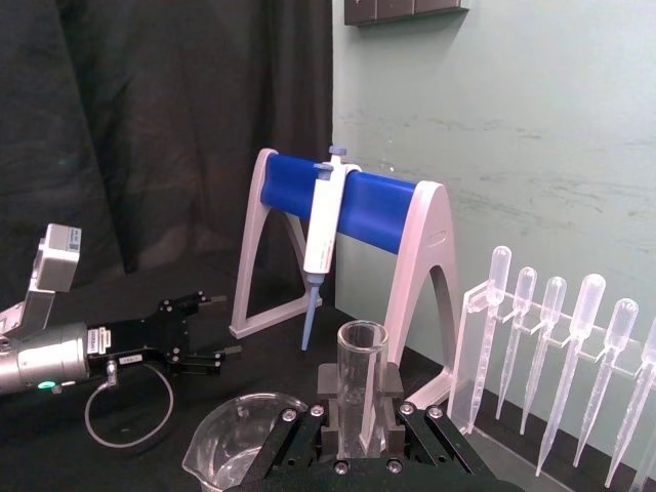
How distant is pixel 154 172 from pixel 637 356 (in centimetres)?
80.5

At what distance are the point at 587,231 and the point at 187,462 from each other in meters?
0.66

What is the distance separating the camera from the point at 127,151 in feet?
2.51

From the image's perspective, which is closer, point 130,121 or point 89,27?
point 89,27

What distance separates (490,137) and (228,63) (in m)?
0.53

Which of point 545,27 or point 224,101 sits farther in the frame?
point 224,101

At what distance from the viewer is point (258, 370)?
550mm

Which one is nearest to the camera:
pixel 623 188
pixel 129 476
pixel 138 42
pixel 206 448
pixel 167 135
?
pixel 206 448

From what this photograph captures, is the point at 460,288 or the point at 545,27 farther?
the point at 460,288

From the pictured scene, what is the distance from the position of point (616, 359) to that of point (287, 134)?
76.4cm

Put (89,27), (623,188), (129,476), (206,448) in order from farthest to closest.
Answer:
1. (89,27)
2. (623,188)
3. (129,476)
4. (206,448)

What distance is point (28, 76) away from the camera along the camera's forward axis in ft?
2.04

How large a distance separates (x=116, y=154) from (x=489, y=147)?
68.8cm

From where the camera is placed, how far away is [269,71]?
0.86 meters

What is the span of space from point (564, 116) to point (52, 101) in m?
0.82

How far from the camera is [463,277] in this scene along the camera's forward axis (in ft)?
2.75

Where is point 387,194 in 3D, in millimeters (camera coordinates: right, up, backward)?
(60, 52, -400)

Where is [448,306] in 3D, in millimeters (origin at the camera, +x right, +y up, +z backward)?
(133, -66, -443)

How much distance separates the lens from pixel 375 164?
935 millimetres

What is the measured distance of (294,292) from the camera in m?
0.74

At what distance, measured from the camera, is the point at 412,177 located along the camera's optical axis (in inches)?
34.18

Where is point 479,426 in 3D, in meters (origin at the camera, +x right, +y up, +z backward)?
(0.170, -0.201, -0.447)

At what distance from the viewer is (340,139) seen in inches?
39.15
